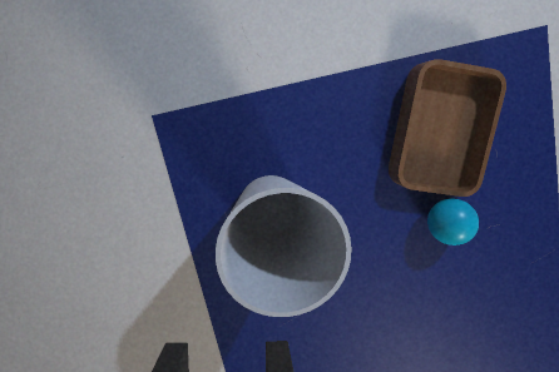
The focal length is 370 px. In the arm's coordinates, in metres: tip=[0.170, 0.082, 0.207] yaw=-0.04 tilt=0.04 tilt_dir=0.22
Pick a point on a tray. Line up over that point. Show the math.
Tray: at (446, 127)
Where the gripper would land: (237, 213)
Gap right in the image ≈ 0.180 m
Gap up in the image ≈ 0.065 m
Image right, in the arm's axes = (cos(yaw), sin(yaw)) = (cos(-0.04), sin(-0.04)) = (0.999, -0.040)
Image up, in the arm's axes = (-sin(yaw), cos(yaw)) = (0.040, 0.999)
Move = gap right × image right + gap up × image up = 0.180 × (0.999, -0.040) + 0.065 × (0.040, 0.999) = (0.182, 0.058) m
New position = tip + move = (0.170, 0.082) + (0.182, 0.058) = (0.352, 0.140) m
Distance to move = √(0.182² + 0.058²) = 0.191 m
Lined up to begin with (within 0.02 m)? 0.191 ≥ 0.02, so no
